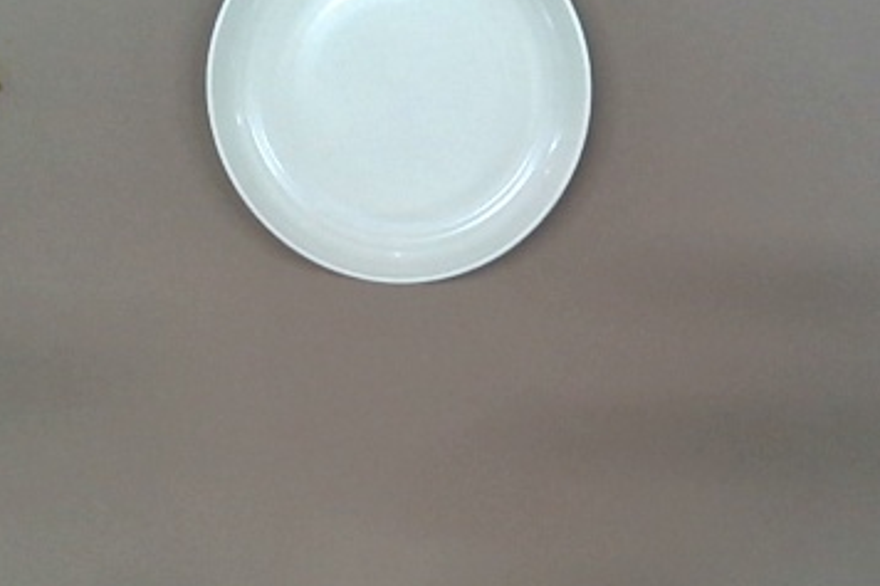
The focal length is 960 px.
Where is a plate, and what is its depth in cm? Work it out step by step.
Location: (399, 67)
Opposite edges: (208, 87), (589, 87)
Size in the image = 589 - 208 = 381 px
Physical size ~ 19.7 cm
Depth = focal length * physical size / size in the image = 960 * 19.7 / 381 = 49.6 cm
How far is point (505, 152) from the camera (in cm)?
52.2
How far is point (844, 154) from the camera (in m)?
0.529
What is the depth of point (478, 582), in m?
0.610
